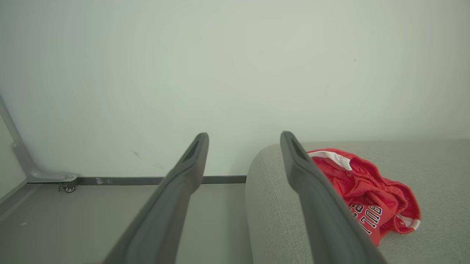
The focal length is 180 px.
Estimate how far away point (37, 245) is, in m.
0.596
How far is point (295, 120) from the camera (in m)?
0.748
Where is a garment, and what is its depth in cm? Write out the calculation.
Position in the image: (371, 194)
Endpoints: (344, 151), (405, 233)
Span in pixels = √((405 - 344)² + (233 - 151)²) = 102 px
Actual span ≈ 15.8 cm
Distance from the camera = focal length · actual span / span in pixels = 180 · 15.8 / 102 = 27.9 cm
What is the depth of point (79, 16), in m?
0.548
